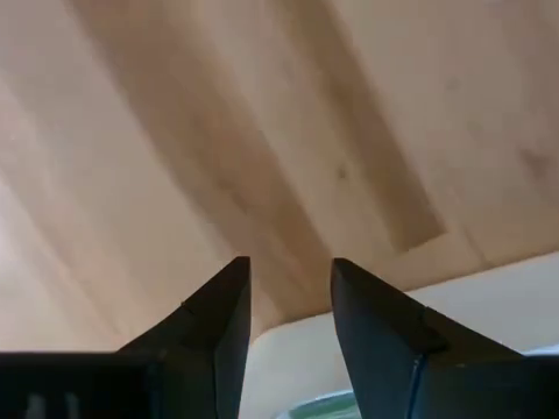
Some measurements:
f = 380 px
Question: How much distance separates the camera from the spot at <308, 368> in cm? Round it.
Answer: about 16 cm

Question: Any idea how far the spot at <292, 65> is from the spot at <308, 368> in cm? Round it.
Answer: about 13 cm

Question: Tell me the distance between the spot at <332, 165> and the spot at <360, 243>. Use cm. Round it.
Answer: about 3 cm

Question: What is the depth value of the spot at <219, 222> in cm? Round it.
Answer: about 16 cm

